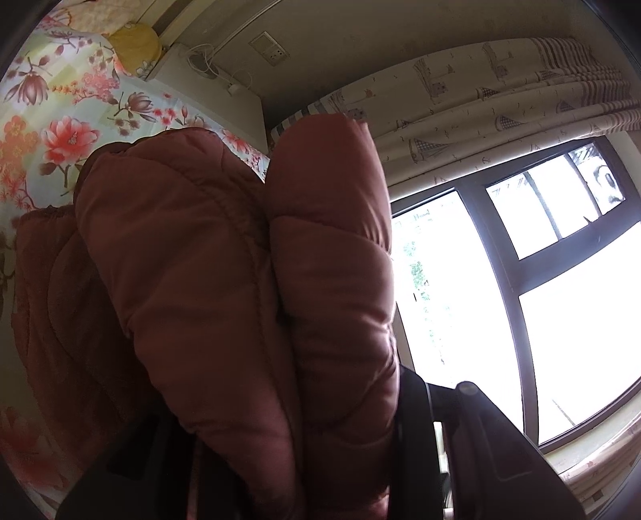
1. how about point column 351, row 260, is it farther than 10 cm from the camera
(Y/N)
N
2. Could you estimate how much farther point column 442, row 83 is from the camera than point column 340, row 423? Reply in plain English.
The depth gap between point column 340, row 423 and the farther point column 442, row 83 is 63.4 cm.
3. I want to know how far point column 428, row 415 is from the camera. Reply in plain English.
Measured from the camera, point column 428, row 415 is 6.1 cm away.
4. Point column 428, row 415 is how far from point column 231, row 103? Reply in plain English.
The direct distance between point column 231, row 103 and point column 428, row 415 works out to 97.8 cm.
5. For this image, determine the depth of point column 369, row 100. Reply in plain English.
The distance between the lens and point column 369, row 100 is 78.7 cm.
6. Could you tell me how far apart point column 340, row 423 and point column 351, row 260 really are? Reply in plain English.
The actual distance between point column 340, row 423 and point column 351, row 260 is close to 4.8 cm.
